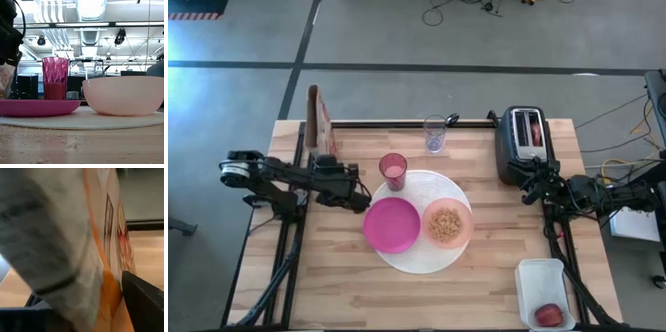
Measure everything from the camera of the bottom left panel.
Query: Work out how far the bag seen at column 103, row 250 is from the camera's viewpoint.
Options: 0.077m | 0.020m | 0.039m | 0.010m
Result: 0.077m
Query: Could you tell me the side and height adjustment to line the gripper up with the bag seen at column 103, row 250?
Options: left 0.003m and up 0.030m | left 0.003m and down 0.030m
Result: left 0.003m and up 0.030m
